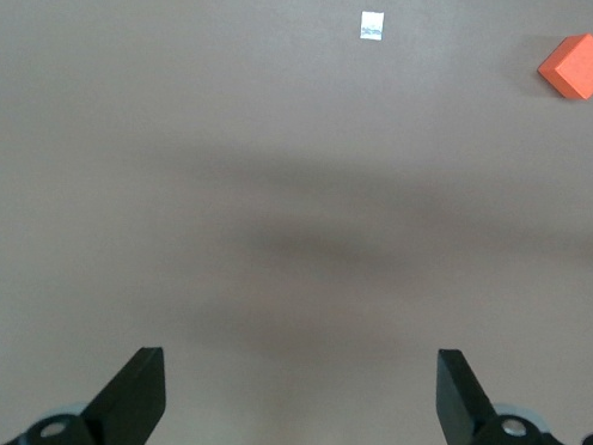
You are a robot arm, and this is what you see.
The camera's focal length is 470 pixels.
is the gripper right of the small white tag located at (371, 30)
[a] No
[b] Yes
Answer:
[a] No
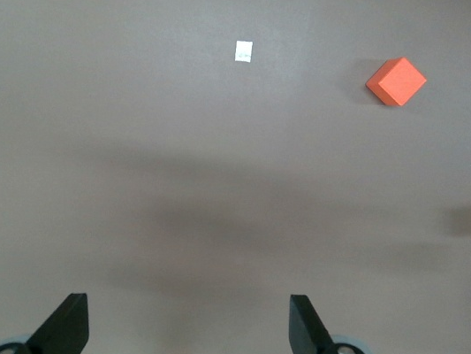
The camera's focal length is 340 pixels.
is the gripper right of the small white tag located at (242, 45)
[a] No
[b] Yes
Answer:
[a] No
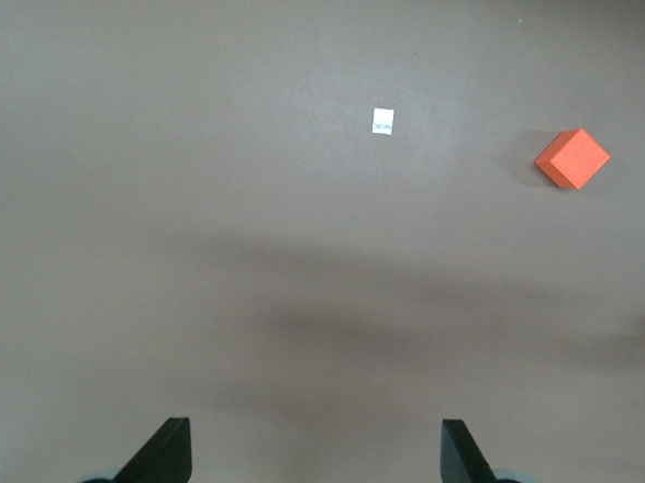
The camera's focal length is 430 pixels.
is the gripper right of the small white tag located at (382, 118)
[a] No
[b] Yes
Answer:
[a] No
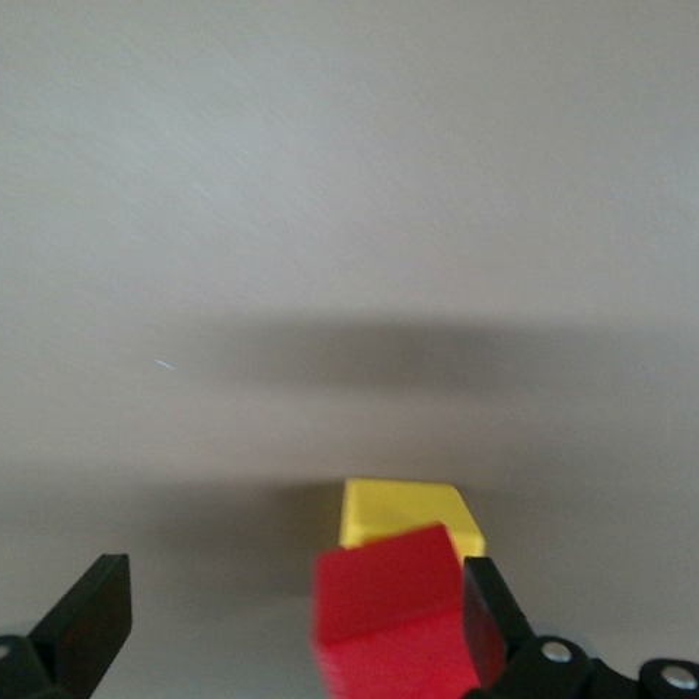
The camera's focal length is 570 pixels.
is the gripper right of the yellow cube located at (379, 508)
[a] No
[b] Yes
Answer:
[a] No
